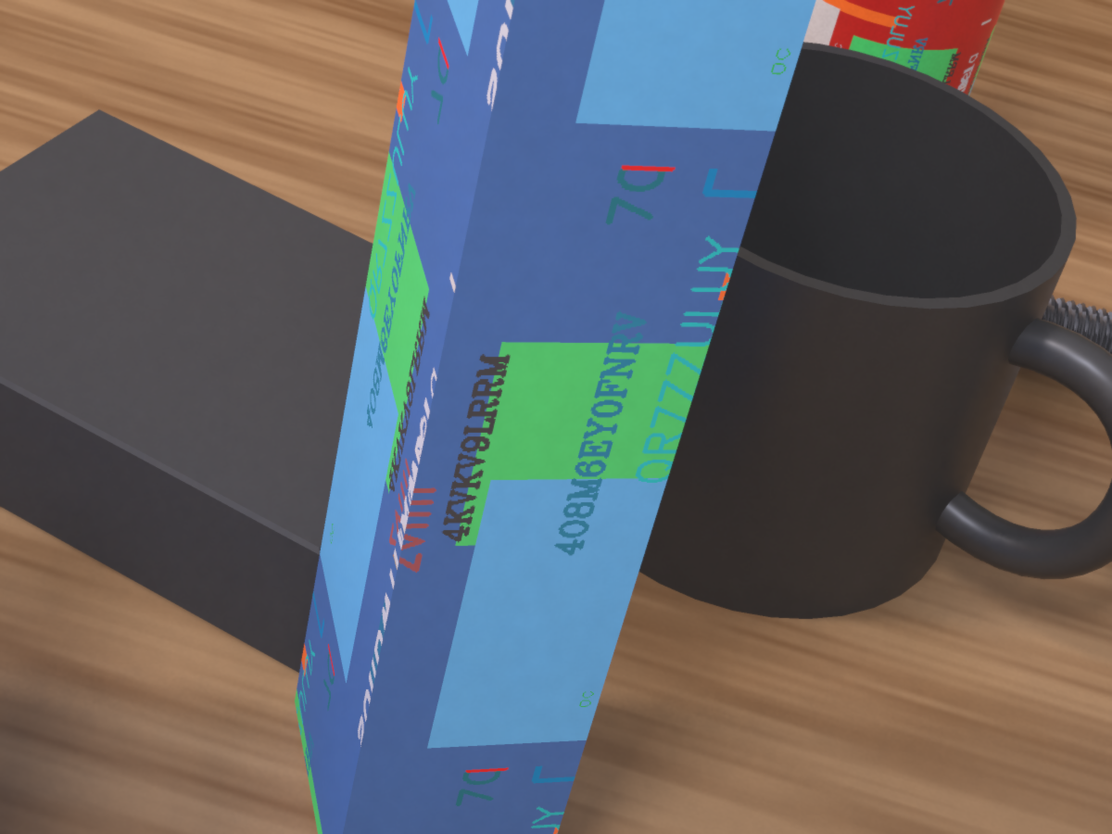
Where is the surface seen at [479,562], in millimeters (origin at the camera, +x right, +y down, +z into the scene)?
(-11, 21, 304)

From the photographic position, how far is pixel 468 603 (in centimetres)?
30.9

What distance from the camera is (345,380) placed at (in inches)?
15.92

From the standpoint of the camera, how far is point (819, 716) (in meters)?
0.406

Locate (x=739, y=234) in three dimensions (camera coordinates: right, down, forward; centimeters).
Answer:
(2.4, -2.4, 27.3)

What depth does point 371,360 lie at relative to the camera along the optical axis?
31.8 cm

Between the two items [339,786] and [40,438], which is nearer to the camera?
[339,786]

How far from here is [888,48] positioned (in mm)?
515

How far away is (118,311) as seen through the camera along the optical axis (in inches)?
16.01

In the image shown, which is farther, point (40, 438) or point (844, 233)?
point (844, 233)

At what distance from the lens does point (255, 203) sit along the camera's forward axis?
0.443 meters

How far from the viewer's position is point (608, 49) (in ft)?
0.818

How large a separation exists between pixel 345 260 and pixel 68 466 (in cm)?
7.7

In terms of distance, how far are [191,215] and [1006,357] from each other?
0.555ft

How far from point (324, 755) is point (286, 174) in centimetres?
19.7

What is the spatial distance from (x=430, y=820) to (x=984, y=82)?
0.352m

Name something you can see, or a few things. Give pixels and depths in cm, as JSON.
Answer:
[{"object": "box", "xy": [175, 372], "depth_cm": 39.6}]

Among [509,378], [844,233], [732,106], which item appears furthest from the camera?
[844,233]
